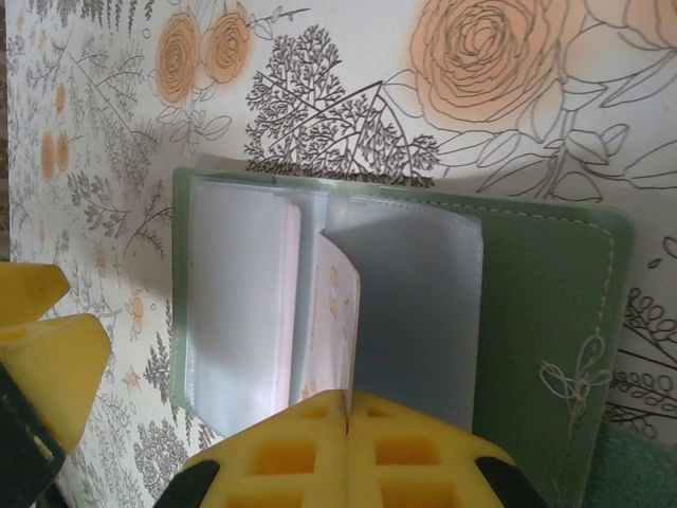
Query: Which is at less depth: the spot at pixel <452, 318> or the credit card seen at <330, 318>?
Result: the spot at pixel <452, 318>
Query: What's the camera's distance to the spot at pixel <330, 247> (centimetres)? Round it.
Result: ~12 centimetres
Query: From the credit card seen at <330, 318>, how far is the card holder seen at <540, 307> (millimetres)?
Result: ~57 millimetres
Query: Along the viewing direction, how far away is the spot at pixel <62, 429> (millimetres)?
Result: ~109 millimetres
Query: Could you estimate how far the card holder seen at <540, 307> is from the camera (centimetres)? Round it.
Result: ~9 centimetres
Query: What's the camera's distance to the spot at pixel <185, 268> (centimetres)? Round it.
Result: ~18 centimetres
